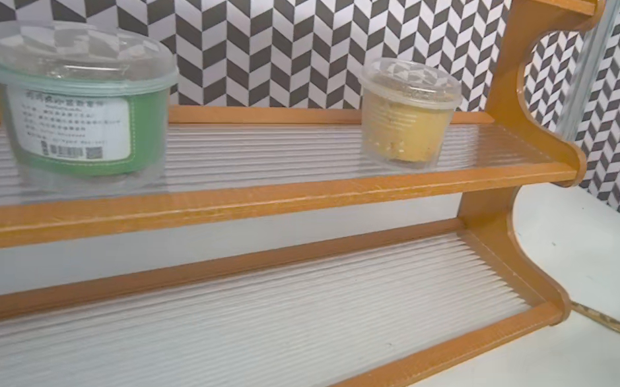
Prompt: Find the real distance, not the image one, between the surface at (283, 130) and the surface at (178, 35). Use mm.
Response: It comes to 243mm.

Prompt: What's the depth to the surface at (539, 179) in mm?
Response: 373mm or so.

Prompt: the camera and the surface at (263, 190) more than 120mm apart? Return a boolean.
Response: true

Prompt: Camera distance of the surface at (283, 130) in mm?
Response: It's 387mm away.

